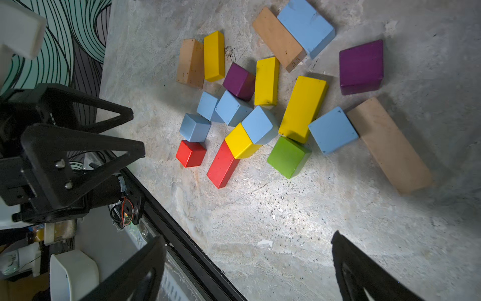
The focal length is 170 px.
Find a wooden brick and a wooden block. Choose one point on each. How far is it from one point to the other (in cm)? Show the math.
Wooden brick: pixel (189, 69), depth ≈ 24.7 cm
Wooden block: pixel (403, 166), depth ≈ 13.3 cm
Difference in the image plane ≈ 23.9 cm
Depth difference = 24.7 - 13.3 = 11.4 cm
Total distance = √(difference in the image plane² + depth difference²) = √(23.9² + 11.4²) = 26.5 cm
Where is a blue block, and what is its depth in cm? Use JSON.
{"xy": [309, 28], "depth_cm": 17.1}
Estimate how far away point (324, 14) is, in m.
0.177
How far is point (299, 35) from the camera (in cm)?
17.7
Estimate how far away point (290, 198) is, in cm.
19.6
